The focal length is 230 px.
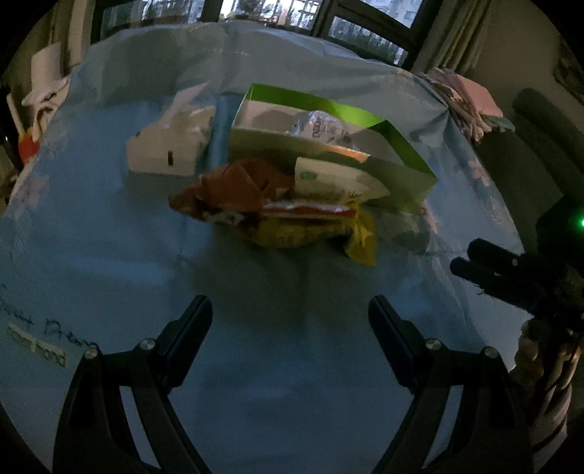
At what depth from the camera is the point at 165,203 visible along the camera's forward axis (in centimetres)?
19.7

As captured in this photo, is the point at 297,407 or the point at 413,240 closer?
the point at 297,407

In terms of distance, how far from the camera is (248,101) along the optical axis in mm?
317

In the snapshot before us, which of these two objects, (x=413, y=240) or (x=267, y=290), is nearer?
(x=267, y=290)

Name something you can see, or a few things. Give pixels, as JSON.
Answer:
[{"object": "green box", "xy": [405, 164]}]

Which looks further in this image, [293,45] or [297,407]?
[293,45]

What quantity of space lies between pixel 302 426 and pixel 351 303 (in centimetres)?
10.7

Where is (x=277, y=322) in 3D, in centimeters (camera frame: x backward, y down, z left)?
(-15.5, 6.1, 1.2)

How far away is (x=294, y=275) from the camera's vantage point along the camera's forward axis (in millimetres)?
184

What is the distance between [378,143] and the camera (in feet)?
1.22

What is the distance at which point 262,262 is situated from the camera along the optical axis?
0.18m

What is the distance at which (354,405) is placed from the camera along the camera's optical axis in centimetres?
12.3

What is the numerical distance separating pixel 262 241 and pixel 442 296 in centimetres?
20.8

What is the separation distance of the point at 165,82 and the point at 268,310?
536 millimetres

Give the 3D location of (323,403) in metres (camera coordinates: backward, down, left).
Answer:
(-0.121, 0.113, -0.021)

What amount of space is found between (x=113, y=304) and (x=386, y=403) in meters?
0.22

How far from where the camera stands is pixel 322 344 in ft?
0.49

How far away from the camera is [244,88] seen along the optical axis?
0.42 metres
